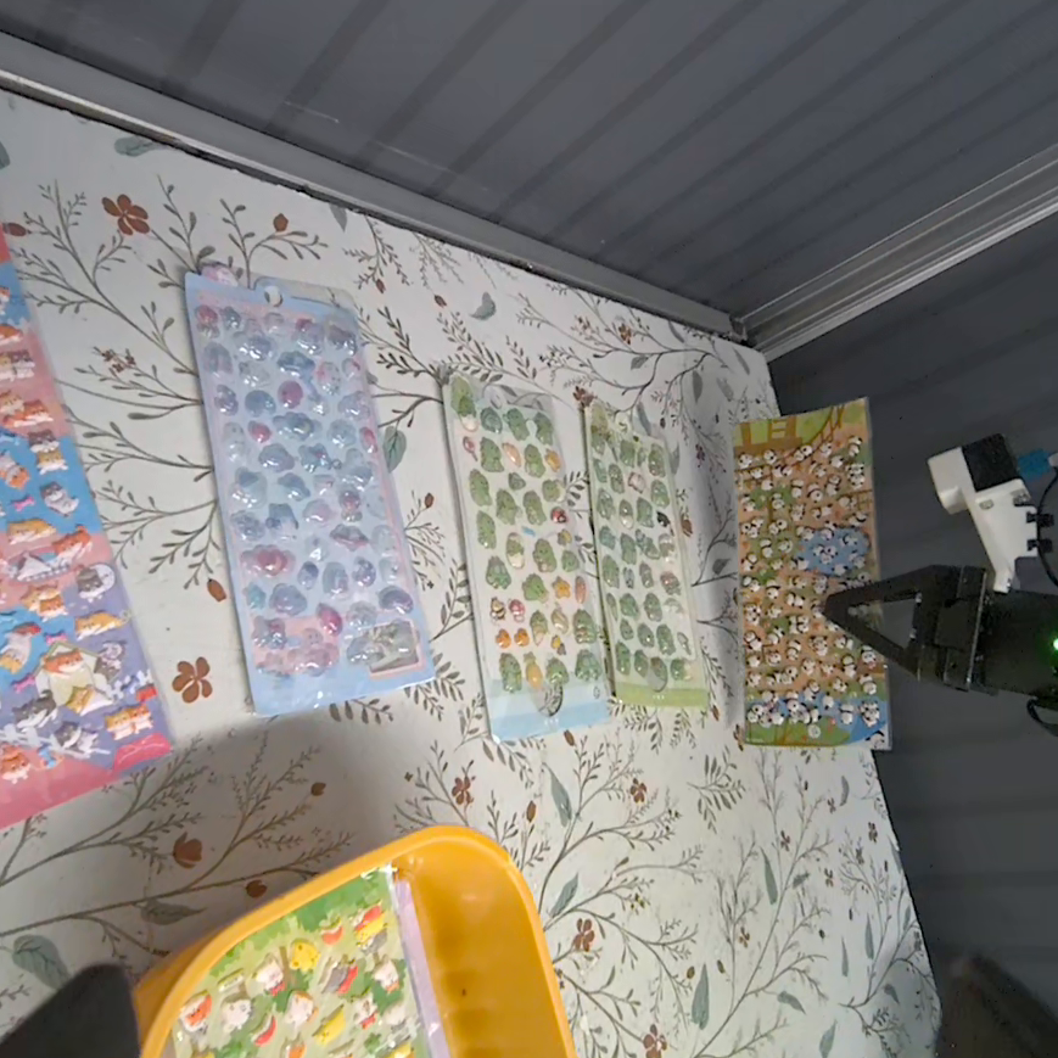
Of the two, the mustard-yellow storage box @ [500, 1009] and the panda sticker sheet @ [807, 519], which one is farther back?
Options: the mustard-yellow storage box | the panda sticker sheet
the panda sticker sheet
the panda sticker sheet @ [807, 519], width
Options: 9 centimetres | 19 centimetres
9 centimetres
